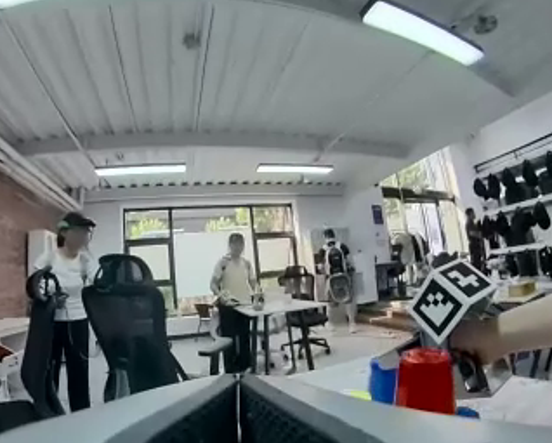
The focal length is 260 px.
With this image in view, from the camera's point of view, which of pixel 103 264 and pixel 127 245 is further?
pixel 127 245

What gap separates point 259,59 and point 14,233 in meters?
3.535

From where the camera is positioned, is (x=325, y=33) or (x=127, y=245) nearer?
(x=325, y=33)

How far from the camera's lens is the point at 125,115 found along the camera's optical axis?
250.4 cm

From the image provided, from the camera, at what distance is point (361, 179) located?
4895mm

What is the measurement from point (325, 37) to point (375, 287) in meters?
4.307

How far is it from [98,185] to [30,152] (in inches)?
62.83

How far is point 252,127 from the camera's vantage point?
3264 mm

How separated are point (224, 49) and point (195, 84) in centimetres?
50.0

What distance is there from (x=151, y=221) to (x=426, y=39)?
4.279 meters

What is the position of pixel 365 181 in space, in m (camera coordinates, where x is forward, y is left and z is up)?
(4.872, -1.661, 0.750)

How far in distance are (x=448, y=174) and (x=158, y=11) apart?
6.177 meters

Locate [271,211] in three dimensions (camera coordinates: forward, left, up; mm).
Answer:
(4831, 77, 193)

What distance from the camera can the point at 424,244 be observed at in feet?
16.984

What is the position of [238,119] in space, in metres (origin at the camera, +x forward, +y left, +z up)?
(3.034, 0.420, 1.226)

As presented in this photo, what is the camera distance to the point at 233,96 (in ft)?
8.600

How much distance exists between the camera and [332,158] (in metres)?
4.242

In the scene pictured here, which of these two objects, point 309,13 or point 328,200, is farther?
point 328,200

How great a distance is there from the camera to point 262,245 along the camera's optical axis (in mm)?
4611

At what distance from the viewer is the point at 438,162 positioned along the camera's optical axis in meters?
5.604

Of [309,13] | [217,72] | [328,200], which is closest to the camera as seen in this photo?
[309,13]

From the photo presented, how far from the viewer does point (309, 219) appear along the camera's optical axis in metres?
4.896

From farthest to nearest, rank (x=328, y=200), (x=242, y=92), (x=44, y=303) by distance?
1. (x=328, y=200)
2. (x=242, y=92)
3. (x=44, y=303)
